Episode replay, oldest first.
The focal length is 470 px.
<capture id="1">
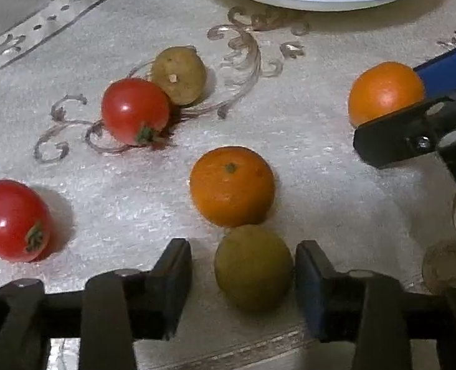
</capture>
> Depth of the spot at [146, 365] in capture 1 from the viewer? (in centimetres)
It's roughly 15.1 cm from the lens.
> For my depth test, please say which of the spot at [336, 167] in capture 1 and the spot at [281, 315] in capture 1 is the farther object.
The spot at [336, 167] in capture 1 sits farther back.
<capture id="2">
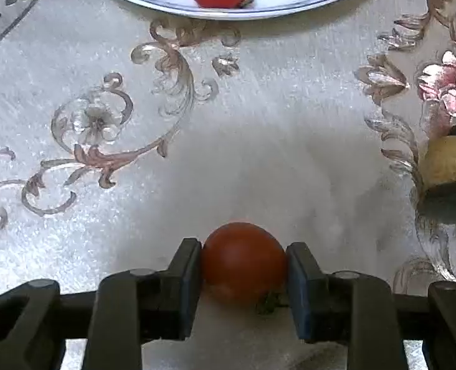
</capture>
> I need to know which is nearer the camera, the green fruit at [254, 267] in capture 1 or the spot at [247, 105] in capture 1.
The green fruit at [254, 267] in capture 1 is the nearer one.
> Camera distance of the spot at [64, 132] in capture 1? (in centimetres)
Looks like 20.3 cm.
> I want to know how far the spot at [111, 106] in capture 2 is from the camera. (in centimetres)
It's about 19.9 cm away.
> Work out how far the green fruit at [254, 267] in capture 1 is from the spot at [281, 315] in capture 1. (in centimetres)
Looks like 2.8 cm.
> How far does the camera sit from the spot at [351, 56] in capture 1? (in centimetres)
Approximately 21.8 cm.
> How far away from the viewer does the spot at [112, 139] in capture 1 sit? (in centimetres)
The spot at [112, 139] in capture 1 sits about 20.0 cm away.
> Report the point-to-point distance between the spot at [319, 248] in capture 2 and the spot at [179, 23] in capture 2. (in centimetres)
Looks like 12.8 cm.
